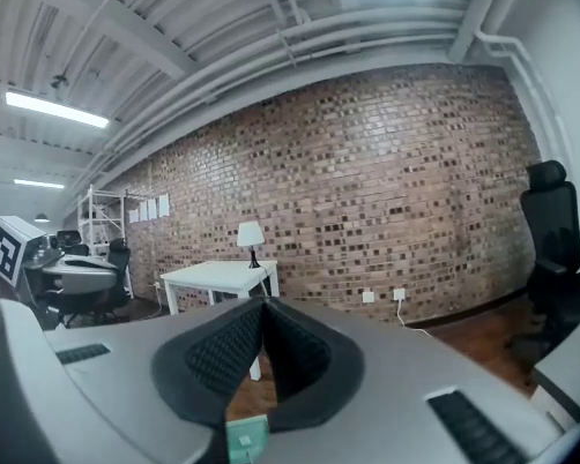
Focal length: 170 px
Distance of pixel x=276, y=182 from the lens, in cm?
146.5cm.

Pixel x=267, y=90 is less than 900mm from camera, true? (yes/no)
No.

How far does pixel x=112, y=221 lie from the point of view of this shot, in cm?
198.5cm.

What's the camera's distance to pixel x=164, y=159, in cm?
181.3cm.

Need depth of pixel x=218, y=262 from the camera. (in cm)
157.5cm.

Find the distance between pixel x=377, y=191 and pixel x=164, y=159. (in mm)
2472mm.

